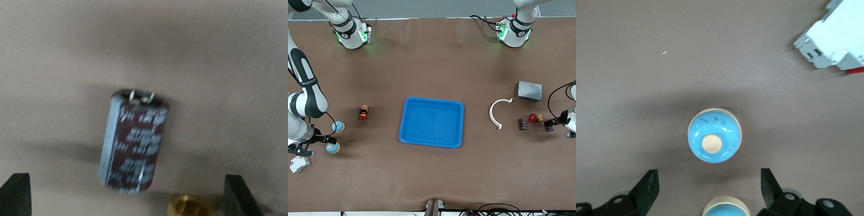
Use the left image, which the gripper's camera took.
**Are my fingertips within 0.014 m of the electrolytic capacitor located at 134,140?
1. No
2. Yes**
1

